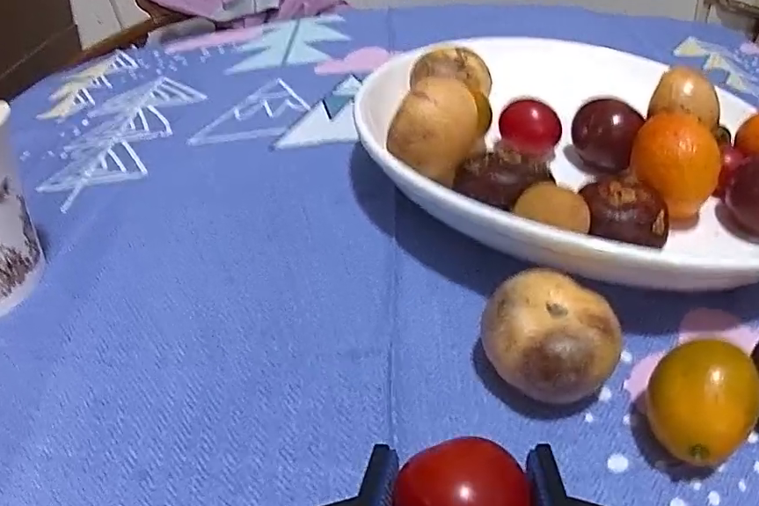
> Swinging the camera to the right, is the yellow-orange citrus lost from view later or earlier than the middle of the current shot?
later
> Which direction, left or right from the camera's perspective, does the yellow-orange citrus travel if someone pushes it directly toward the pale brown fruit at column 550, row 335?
left
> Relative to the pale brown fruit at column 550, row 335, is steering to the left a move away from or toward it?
away from
